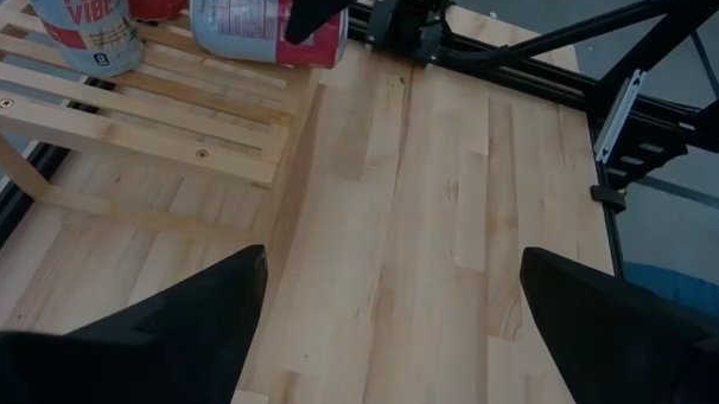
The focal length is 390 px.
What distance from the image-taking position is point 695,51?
8.699 feet

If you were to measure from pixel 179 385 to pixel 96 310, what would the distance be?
0.389m

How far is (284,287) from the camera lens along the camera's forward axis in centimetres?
42.6

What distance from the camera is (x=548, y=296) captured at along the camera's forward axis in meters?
0.094

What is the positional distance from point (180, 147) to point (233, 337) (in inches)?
9.57

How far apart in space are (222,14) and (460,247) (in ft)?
1.224

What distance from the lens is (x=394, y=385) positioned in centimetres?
40.2

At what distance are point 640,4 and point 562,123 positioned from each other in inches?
7.93

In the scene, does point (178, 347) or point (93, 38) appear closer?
point (178, 347)

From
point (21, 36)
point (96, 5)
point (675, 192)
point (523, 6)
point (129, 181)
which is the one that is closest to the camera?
point (96, 5)

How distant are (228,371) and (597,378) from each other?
7.8cm

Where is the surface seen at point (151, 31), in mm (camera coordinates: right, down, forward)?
(-182, -149, 337)

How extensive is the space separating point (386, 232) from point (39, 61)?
0.368 m

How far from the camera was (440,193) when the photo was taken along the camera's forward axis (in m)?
0.533

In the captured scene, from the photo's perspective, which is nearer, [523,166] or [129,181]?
[129,181]

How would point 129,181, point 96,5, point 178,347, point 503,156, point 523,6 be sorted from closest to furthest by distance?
point 178,347 < point 96,5 < point 129,181 < point 503,156 < point 523,6

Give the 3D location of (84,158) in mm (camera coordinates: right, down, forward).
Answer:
(-315, -50, 445)

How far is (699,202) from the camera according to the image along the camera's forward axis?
6.242 feet

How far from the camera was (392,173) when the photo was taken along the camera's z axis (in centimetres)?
53.1

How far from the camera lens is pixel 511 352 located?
448mm

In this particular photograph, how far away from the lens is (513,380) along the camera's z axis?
432 mm

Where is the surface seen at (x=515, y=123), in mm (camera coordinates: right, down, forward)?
(261, -131, 634)

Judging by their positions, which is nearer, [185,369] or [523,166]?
[185,369]
